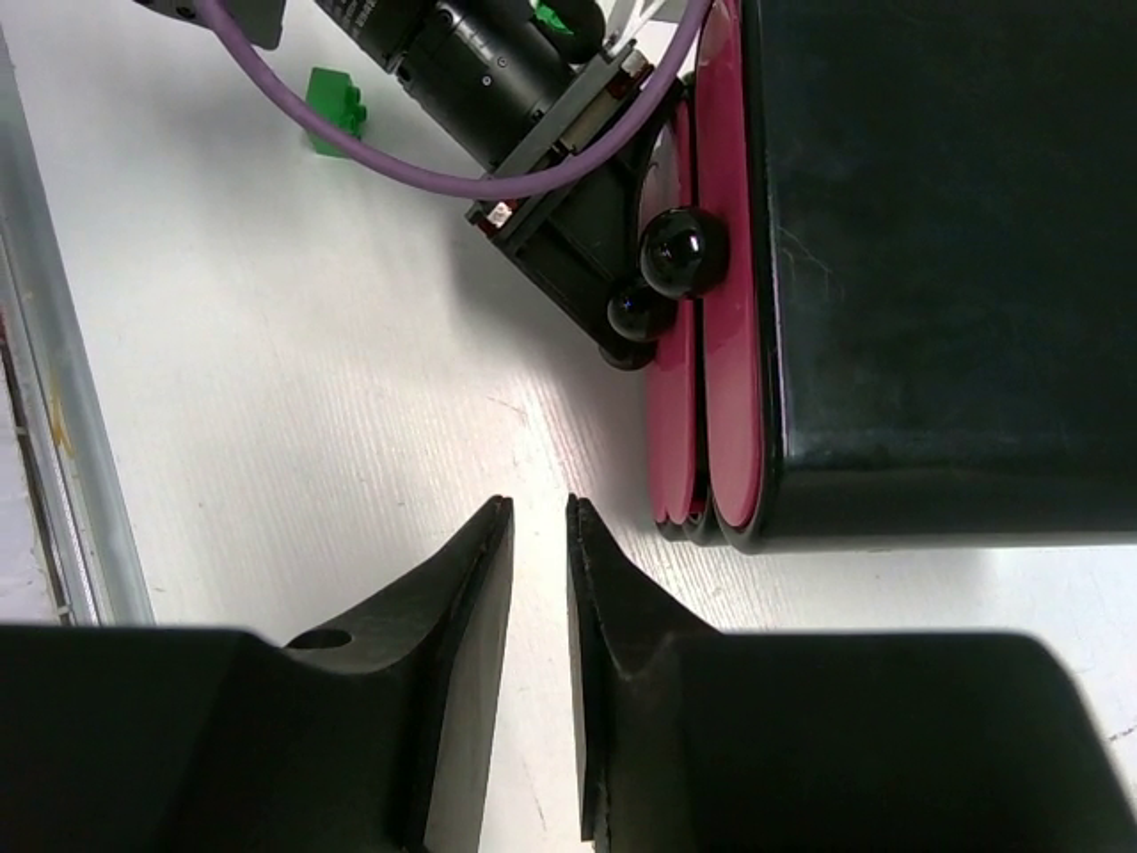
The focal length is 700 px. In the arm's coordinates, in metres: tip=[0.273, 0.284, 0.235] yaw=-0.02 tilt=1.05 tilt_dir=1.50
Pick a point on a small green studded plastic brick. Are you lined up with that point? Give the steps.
Small green studded plastic brick: pixel (333, 96)
Where the gripper would land if it went straight down: (520, 535)
Gap right in the image ≈ -0.101 m
Gap up in the image ≈ 0.221 m
Image right, in the arm's axes = (cos(yaw), sin(yaw)) = (cos(-0.02), sin(-0.02)) = (1.000, -0.020)
Image up, in the arm's axes = (-sin(yaw), cos(yaw)) = (0.020, 1.000)
Move = gap right × image right + gap up × image up = -0.101 × (1.000, -0.020) + 0.221 × (0.020, 1.000) = (-0.097, 0.223) m
Goal = tip + move = (0.273, 0.284) + (-0.097, 0.223) = (0.176, 0.507) m
Distance to move = √((-0.097)² + 0.223²) = 0.243 m
Lined up (within 0.02 m)? 0.243 ≥ 0.02, so no
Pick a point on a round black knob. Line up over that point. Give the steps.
Round black knob: pixel (684, 247)
Where the gripper would land if it went straight down: (520, 535)
Gap right in the image ≈ 0.046 m
Gap up in the image ≈ 0.086 m
Image right, in the arm's axes = (cos(yaw), sin(yaw)) = (cos(-0.02), sin(-0.02)) = (1.000, -0.020)
Image up, in the arm's axes = (-sin(yaw), cos(yaw)) = (0.020, 1.000)
Move = gap right × image right + gap up × image up = 0.046 × (1.000, -0.020) + 0.086 × (0.020, 1.000) = (0.048, 0.085) m
Goal = tip + move = (0.273, 0.284) + (0.048, 0.085) = (0.321, 0.369) m
Distance to move = √(0.048² + 0.085²) = 0.098 m
Lined up to begin with (within 0.02 m)? 0.098 ≥ 0.02, so no
